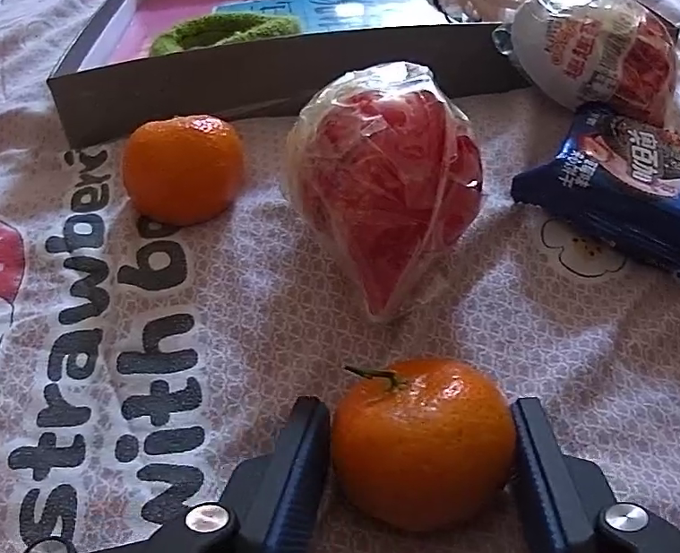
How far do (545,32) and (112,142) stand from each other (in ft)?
0.588

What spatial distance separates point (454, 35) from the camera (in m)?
0.213

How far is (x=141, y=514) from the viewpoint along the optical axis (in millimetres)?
112

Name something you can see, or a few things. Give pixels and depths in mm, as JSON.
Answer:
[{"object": "box", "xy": [253, 86], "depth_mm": 217}]

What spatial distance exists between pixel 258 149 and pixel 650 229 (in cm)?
14.1

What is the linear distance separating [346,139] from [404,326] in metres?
0.052

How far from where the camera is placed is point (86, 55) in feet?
0.817

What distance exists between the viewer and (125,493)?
0.381 feet

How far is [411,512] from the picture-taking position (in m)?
0.098

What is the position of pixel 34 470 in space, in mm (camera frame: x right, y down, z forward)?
(-79, 48, 118)

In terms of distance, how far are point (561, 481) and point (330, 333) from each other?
7.9cm

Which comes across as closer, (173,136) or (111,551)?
(111,551)

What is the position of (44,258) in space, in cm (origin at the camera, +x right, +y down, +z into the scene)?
(-10.0, -0.6, 16.7)

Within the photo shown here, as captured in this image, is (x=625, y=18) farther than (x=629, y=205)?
Yes

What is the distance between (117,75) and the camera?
0.203 m

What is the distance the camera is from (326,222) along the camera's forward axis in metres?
0.137

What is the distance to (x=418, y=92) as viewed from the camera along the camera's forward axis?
130 millimetres

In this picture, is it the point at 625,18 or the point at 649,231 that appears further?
the point at 625,18
